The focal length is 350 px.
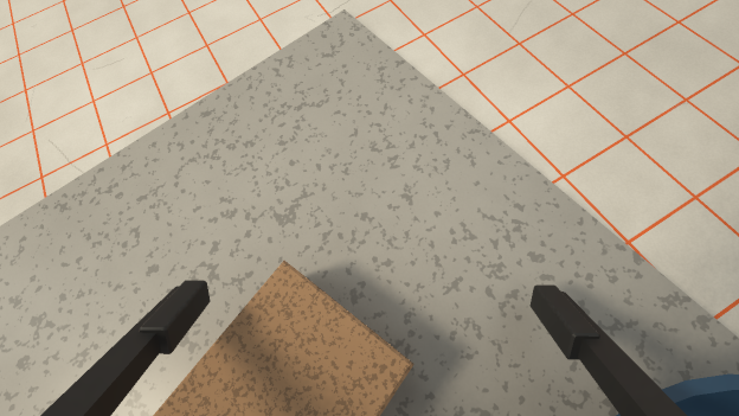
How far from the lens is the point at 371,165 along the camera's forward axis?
0.462 feet

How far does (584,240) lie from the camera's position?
0.12m

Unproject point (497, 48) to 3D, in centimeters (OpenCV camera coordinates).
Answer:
(6.0, -7.4, 16.1)

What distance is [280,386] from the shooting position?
0.09 meters

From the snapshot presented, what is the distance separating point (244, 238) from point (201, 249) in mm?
17

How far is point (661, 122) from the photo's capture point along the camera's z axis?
137mm

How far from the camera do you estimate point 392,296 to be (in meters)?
0.12

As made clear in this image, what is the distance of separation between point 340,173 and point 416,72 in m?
0.06

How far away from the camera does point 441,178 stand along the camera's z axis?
0.14m

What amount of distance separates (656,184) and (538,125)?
47 mm

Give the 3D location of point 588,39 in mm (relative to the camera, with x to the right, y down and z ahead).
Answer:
(99, -76, 157)

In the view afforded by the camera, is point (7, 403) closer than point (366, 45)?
Yes

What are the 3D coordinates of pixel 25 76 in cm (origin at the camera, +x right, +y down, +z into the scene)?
(-18.6, -7.1, 18.9)

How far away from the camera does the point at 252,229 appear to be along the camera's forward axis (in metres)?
0.14

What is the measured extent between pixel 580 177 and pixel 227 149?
144 mm

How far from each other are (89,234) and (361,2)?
16.7cm

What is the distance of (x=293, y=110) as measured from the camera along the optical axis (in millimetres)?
157

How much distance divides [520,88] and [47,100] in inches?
9.17

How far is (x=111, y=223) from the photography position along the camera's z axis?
0.471 ft

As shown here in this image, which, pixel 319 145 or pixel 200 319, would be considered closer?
pixel 200 319
